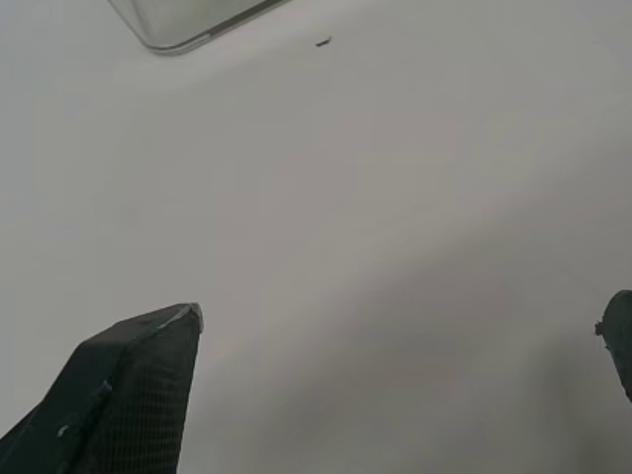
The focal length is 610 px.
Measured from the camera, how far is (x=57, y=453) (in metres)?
0.06

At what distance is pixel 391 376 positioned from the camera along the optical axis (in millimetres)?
118

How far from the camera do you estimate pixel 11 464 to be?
6.0 cm

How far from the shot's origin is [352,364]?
0.12 meters

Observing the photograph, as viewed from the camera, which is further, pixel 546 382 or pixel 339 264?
pixel 339 264

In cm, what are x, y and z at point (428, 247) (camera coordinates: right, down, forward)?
(2.5, 0.2, 13.2)

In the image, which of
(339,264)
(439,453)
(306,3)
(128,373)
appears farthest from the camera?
(306,3)

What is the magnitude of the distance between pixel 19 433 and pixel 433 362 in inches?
3.04

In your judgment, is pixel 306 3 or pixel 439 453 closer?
pixel 439 453

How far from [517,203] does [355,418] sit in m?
0.06

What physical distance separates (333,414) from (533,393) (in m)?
0.04

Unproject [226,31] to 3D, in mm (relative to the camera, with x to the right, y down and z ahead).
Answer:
(-25, -59, 177)

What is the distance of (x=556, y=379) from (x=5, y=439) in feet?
0.29

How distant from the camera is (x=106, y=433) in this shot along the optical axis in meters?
0.07

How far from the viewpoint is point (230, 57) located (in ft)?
0.57

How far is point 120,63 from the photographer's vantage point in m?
0.18

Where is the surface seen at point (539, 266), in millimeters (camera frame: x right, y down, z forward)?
(47, 6, 123)

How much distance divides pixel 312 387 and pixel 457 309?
1.34 inches

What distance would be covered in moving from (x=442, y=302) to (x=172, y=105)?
3.73 inches

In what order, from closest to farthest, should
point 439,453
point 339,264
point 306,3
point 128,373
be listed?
point 128,373 → point 439,453 → point 339,264 → point 306,3

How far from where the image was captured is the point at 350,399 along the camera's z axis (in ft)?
0.38

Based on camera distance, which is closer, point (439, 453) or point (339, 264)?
point (439, 453)

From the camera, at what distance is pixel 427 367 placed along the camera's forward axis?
11.8 centimetres
